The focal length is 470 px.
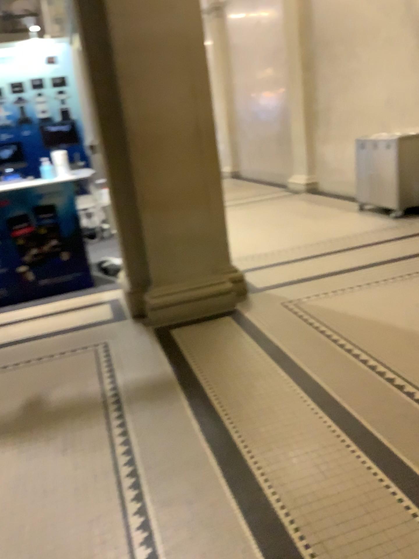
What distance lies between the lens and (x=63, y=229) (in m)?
4.66

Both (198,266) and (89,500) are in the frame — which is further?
(198,266)

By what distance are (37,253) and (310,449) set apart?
3442mm

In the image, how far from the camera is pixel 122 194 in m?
3.51

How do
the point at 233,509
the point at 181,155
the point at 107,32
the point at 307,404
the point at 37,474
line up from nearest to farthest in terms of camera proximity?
the point at 233,509
the point at 37,474
the point at 307,404
the point at 107,32
the point at 181,155

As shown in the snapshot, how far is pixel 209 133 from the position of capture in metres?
3.66

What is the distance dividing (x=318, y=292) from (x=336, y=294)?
15 cm

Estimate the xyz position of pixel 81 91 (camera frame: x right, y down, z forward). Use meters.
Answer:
(-0.90, -1.28, 3.34)

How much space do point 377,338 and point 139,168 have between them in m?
2.05

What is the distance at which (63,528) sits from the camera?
188 cm

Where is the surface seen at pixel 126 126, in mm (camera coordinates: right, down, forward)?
(-584, -1046, 3367)

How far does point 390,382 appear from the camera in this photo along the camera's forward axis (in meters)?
2.59

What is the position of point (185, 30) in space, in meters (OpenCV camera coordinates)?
(-0.16, -1.73, 3.37)

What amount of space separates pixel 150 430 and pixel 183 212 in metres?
1.79

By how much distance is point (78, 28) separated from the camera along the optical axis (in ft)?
10.8

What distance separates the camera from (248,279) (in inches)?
173

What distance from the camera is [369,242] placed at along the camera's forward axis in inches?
186

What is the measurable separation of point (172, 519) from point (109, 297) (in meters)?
2.82

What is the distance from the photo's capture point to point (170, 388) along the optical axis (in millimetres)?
2775

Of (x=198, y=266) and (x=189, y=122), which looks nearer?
(x=189, y=122)

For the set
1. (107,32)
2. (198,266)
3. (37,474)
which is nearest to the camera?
(37,474)

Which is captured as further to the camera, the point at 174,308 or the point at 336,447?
the point at 174,308

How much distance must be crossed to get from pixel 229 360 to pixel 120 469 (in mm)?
1073
